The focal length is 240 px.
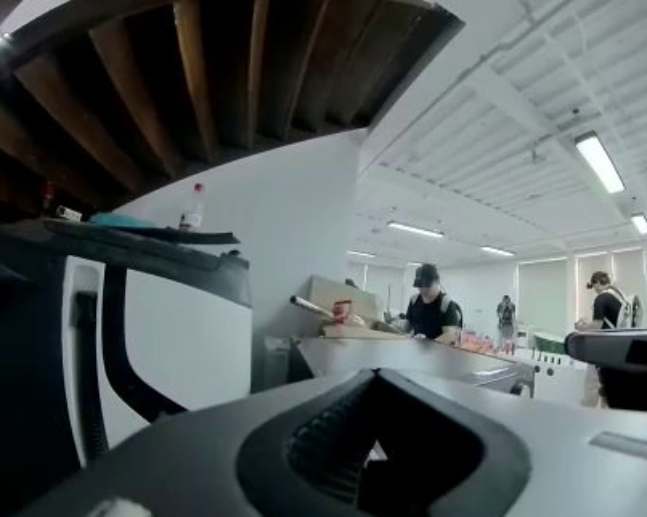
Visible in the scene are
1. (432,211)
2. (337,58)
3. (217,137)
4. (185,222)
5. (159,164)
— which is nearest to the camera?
(185,222)

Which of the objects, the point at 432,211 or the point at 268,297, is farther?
the point at 432,211

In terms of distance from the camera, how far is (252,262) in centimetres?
172.4

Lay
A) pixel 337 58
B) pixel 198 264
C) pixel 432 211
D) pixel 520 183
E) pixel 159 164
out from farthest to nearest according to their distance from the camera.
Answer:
pixel 432 211
pixel 520 183
pixel 159 164
pixel 337 58
pixel 198 264

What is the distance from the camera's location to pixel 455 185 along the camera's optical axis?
9.591ft

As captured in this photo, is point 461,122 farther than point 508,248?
No

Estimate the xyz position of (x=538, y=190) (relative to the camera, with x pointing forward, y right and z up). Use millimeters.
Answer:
(2378, 2861, 944)

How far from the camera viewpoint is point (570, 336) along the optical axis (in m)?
0.141

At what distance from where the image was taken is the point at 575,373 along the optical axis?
5.532 ft

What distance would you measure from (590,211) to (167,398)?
5.020m

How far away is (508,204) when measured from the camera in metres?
3.013

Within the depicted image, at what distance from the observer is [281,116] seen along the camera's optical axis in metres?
1.487

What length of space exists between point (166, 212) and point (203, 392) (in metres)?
1.496

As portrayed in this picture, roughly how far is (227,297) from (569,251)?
5.938 m

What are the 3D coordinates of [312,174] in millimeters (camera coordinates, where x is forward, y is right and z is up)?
(1906, -104, 679)

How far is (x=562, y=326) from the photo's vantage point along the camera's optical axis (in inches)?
126.63

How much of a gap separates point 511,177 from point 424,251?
2.670m

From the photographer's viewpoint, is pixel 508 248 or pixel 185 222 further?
pixel 508 248

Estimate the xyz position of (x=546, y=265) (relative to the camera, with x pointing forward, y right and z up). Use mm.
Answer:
(3760, 4677, -183)

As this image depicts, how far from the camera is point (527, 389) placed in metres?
0.424

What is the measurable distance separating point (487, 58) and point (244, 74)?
4.273 ft

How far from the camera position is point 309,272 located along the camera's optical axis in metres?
1.867

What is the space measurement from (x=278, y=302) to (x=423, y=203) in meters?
2.811
